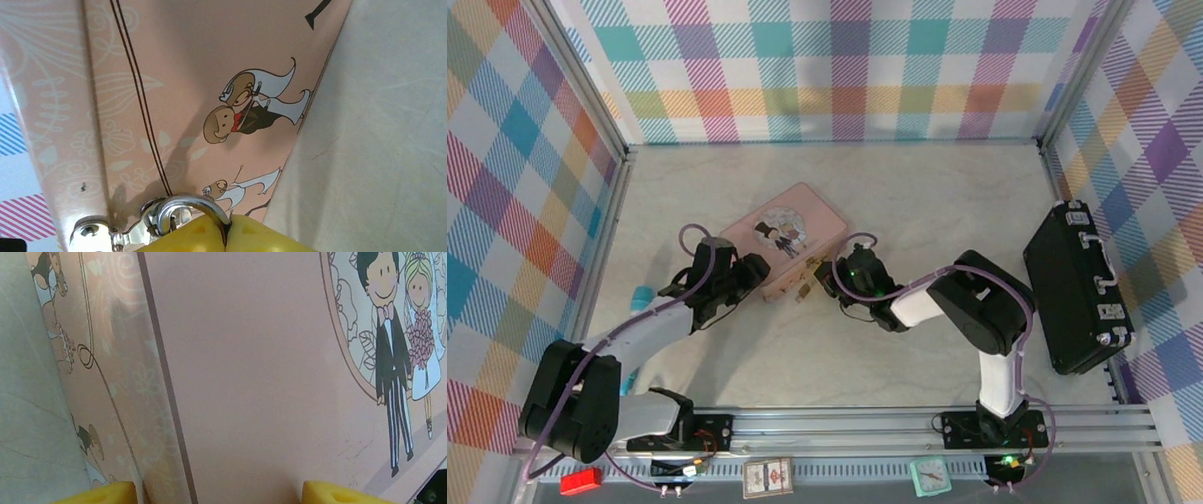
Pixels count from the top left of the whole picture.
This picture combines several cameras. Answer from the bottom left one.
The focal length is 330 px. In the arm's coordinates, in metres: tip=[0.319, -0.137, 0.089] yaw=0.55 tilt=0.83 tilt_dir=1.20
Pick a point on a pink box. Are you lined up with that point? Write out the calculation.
Pink box: at (236, 339)
Where the gripper would land if lowered vertically: (218, 499)
Gap right in the picture ≈ -0.005 m (as if seen from straight overhead; perspective puts the point's pixel right of the landing spot)
Gap up in the picture ≈ 0.044 m
Picture right, in the arm's axes = (cos(yaw), sin(yaw)) = (cos(0.55), sin(0.55)) = (0.853, 0.523)
Picture up, in the arm's axes = (-sin(yaw), cos(yaw)) = (-0.523, 0.853)
Move = gap right × picture right + gap up × picture up = -0.005 × (0.853, 0.523) + 0.044 × (-0.523, 0.853) = (-0.027, 0.035) m
Goal = tip + move = (0.319, -0.137) + (-0.027, 0.035) = (0.292, -0.102) m
Distance to move = √((-0.027)² + 0.035²) = 0.044 m
Lined up (within 0.02 m)? 0.044 ≥ 0.02, so no
